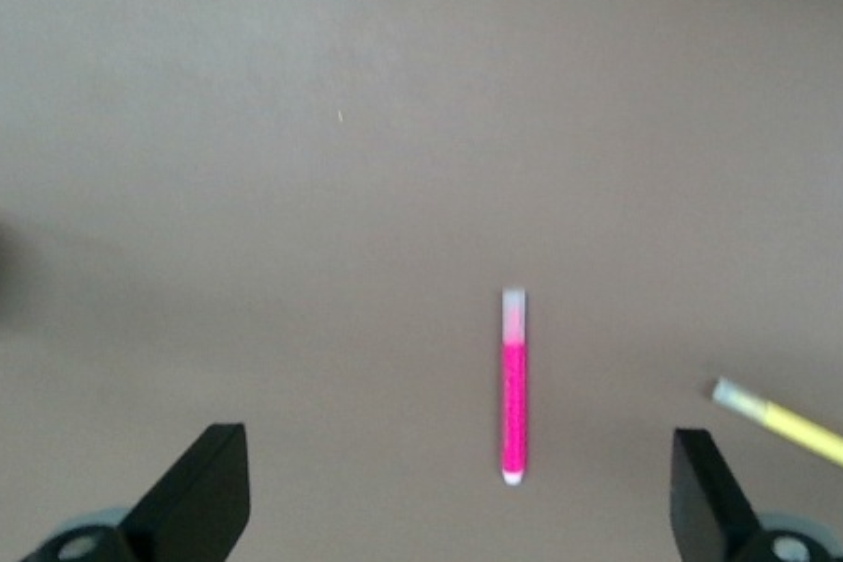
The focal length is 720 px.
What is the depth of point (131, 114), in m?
0.520
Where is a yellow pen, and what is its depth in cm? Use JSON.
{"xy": [732, 395], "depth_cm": 49.0}
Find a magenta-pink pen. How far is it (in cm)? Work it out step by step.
Position in the image: (514, 296)
Opposite edges: (513, 289), (513, 484)
Apparent span = 484 - 289 = 195 px
True span ≈ 13.5 cm
Depth = focal length × true span / apparent span = 720 × 13.5 / 195 = 49.8 cm
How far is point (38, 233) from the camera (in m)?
0.526
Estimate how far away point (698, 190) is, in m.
0.495
